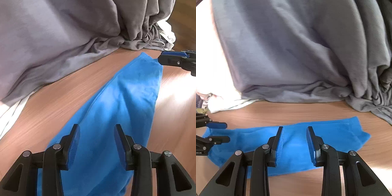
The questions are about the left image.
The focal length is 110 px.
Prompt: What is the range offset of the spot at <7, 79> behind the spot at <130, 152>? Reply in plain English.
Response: The spot at <7, 79> is farther from the camera than the spot at <130, 152> by 111 mm.

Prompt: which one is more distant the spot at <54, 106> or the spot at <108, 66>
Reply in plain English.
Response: Seen from the camera, of the spot at <54, 106> and the spot at <108, 66> the further one is the spot at <108, 66>.

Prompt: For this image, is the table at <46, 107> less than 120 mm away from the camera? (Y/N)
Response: N

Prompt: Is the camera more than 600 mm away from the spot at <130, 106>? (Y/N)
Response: N

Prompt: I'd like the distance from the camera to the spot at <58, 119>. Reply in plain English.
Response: The photo places the spot at <58, 119> at a depth of 243 mm.

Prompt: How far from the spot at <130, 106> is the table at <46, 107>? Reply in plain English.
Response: distance from the table at <46, 107> to the spot at <130, 106> is roughly 219 mm

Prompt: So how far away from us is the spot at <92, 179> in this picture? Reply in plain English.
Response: In camera coordinates, the spot at <92, 179> has a depth of 148 mm.

